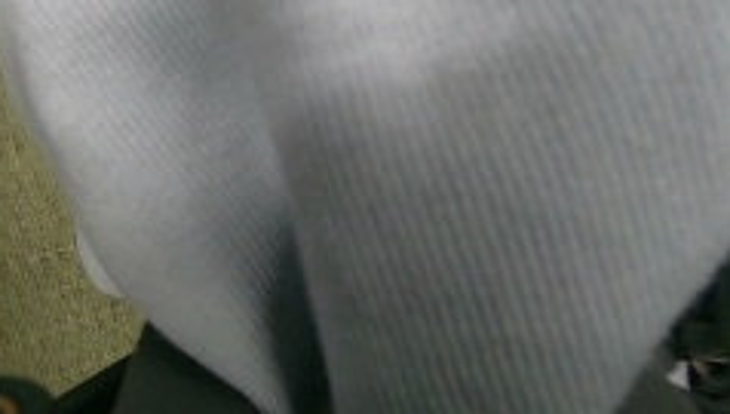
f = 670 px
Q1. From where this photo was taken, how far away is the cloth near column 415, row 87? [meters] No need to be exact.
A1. It's roughly 0.06 meters from the lens.

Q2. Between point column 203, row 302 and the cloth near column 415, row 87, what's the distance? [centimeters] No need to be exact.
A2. It comes to 3 centimeters.

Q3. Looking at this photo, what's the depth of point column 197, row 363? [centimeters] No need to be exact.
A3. Roughly 7 centimeters from the viewpoint.

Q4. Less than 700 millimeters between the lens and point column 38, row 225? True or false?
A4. True

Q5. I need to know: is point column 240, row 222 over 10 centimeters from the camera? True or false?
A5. False

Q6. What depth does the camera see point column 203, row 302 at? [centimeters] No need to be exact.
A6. About 7 centimeters.

